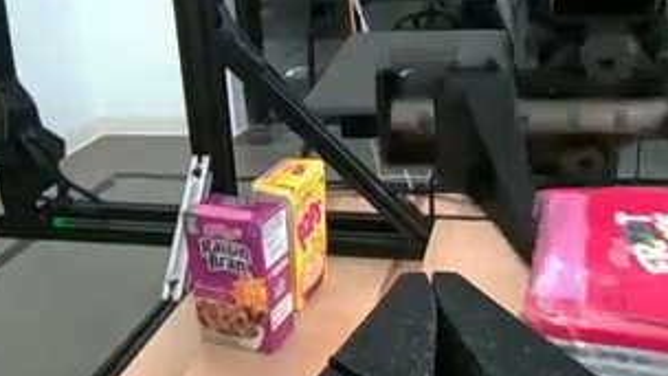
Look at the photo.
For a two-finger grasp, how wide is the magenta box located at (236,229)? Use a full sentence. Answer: The width across the magenta box located at (236,229) works out to 8.1 centimetres.
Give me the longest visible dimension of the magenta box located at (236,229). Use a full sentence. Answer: The longest side of the magenta box located at (236,229) is approximately 12.7 centimetres.
